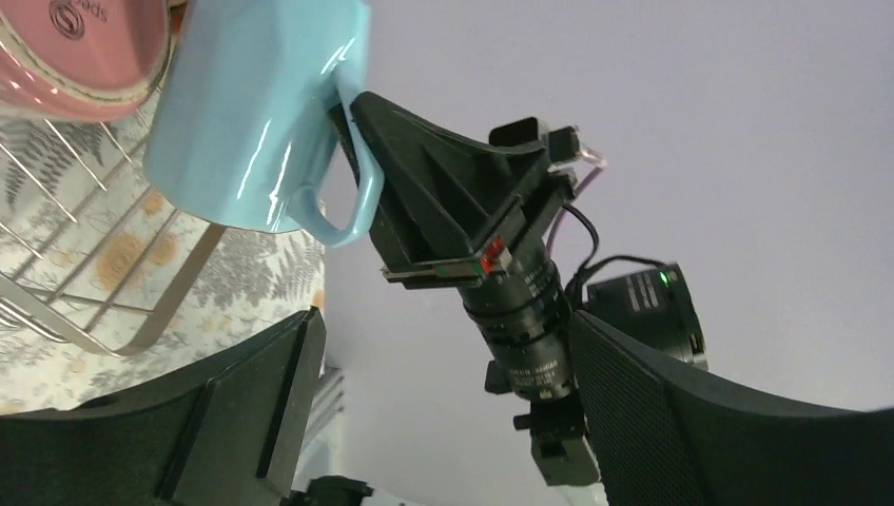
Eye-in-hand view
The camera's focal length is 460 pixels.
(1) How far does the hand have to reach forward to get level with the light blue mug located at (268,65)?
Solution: Around 8.4 centimetres forward.
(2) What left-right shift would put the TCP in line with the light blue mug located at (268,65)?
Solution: Approximately 6.7 centimetres left.
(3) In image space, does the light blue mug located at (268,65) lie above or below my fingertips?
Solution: In the image, the light blue mug located at (268,65) is above the fingertips.
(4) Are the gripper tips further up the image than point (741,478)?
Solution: Yes.
